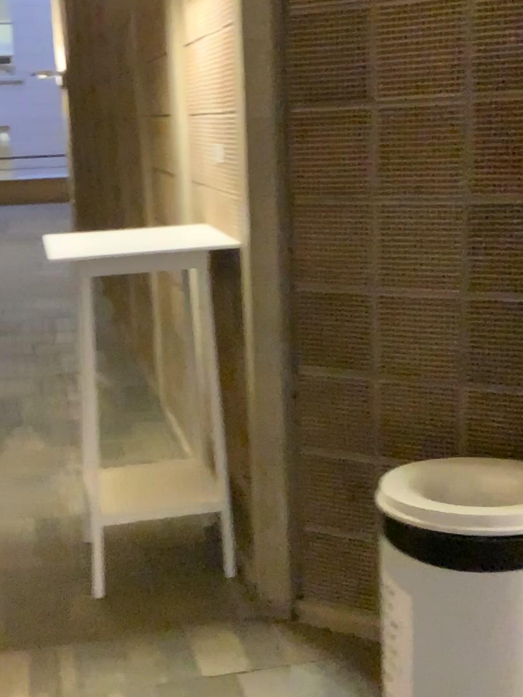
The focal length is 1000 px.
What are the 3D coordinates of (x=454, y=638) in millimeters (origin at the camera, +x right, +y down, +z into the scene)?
(422, 637, 2188)

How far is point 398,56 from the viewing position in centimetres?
263

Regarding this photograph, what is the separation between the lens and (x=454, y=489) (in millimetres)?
2315

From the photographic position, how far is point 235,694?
2.75 meters

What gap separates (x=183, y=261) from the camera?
317cm

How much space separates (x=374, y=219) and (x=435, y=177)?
8.0 inches

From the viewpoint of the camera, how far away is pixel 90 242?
3.18 metres

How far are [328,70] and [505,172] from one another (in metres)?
0.56

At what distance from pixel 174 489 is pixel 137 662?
0.89 m

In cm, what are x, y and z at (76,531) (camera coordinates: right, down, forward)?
(-72, 72, 386)

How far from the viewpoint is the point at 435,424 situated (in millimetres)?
2821

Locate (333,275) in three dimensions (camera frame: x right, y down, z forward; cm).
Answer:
(20, -21, 285)

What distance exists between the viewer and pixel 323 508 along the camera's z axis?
305cm

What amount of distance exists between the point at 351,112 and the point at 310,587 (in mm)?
1455

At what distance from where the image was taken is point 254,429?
3.06 m

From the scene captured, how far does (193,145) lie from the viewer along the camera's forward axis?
11.7ft
